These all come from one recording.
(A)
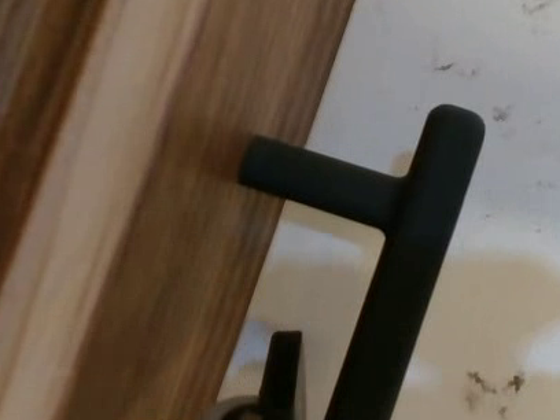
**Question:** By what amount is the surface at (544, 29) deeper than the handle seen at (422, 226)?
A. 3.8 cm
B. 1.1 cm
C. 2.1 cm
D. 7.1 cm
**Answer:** D

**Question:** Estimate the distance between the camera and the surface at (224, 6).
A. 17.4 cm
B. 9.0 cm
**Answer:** A

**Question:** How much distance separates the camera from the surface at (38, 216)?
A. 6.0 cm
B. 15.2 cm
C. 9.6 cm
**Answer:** B

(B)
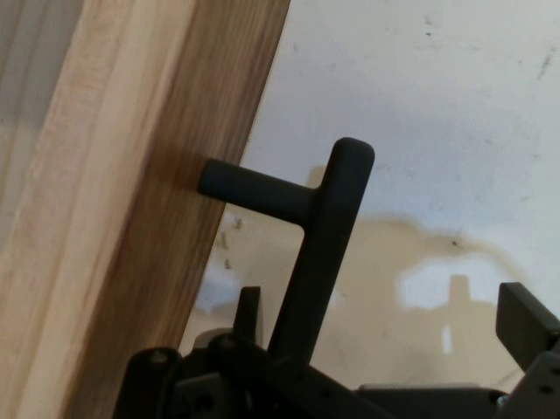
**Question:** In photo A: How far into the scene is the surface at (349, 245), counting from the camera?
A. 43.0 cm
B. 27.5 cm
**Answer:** B

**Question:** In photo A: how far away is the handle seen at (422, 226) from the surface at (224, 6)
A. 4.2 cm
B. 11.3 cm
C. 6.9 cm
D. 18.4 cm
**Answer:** C

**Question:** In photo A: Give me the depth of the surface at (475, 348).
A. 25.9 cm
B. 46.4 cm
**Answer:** A

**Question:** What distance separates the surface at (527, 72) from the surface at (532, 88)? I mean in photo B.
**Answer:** 0.8 cm.

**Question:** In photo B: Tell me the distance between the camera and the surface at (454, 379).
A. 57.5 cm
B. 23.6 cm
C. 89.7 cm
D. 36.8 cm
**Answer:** B

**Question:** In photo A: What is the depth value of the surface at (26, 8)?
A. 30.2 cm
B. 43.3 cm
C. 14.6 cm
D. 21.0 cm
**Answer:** C

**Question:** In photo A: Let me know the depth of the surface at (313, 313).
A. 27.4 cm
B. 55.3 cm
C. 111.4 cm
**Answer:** A

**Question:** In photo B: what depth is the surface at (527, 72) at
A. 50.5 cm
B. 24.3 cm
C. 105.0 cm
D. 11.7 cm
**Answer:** B

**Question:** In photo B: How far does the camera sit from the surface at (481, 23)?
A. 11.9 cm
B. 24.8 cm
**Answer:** B

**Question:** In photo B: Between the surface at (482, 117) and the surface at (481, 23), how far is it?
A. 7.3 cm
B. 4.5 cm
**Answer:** B

